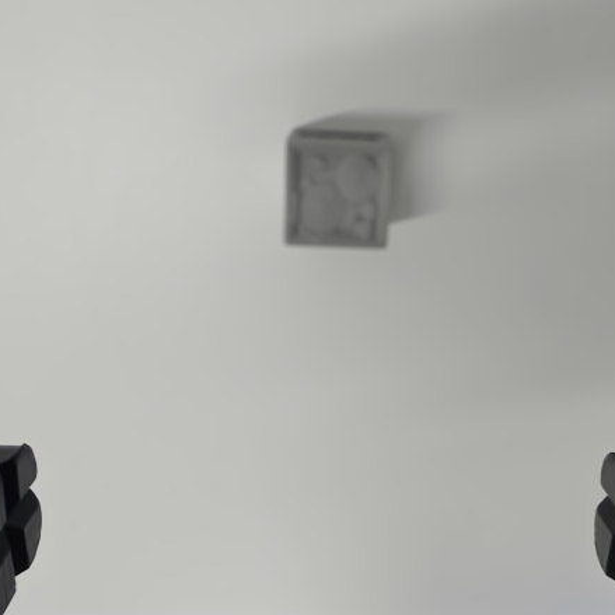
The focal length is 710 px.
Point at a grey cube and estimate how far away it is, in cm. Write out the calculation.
Pixel: (339, 167)
Endpoints: (288, 186), (391, 189)
Apparent span = √((391 − 288)² + (189 − 186)²) = 103 px
Physical span ≈ 5.2 cm
Distance = focal length × physical span / apparent span = 710 × 5.2 / 103 = 35.8 cm
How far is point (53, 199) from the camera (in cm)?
41.2
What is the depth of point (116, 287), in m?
0.43
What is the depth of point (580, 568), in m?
0.48
